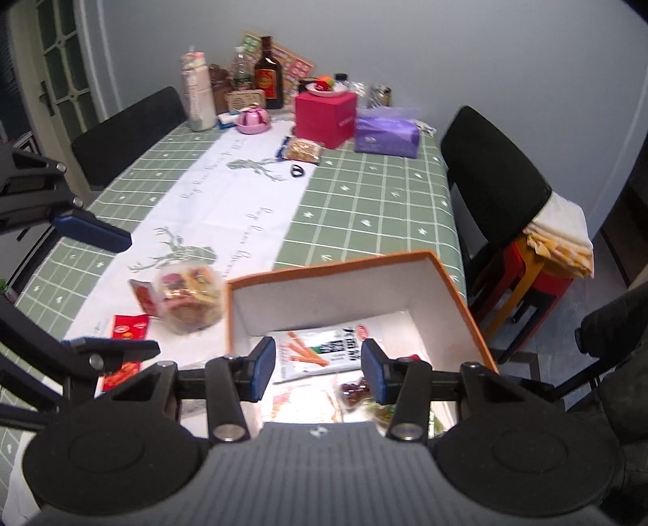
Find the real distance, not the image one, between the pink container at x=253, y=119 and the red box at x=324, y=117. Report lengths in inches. approx 8.3 in
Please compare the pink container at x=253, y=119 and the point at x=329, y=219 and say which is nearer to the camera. The closer one is the point at x=329, y=219.
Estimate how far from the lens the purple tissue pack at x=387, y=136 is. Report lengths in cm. About 63.3 cm from the camera.
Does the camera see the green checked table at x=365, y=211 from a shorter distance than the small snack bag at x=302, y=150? yes
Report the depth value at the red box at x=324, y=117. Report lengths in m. About 0.634 m.
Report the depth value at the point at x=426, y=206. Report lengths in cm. Close to 54.5 cm.
